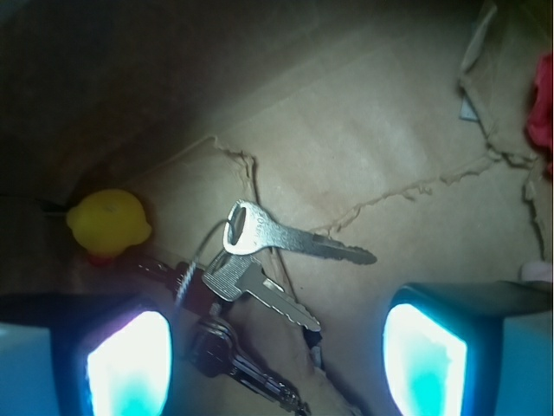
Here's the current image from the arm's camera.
Where along the depth axis is the surface at 167,209, counting from the camera in meters? Close to 0.136 meters.
Need depth of the surface at 331,222 from the camera. I need it in meters. About 0.122 meters.
i need the depth for the surface at 512,20
I need it in meters. Close to 0.107 meters.
How far away does the surface at 76,270 sit from the point where this was shot in meters? Close to 0.136 meters.
how far away is the surface at 441,232 from the camera in this shot
I need it in meters. I'd say 0.111 meters.
Check whether the distance from the camera to the surface at 314,60 exceeds 0.08 meters. Write 1 for yes and 0 for no. 1
How far does the surface at 80,201 lie from the point of view of this shot in meters? Maybe 0.133 meters.
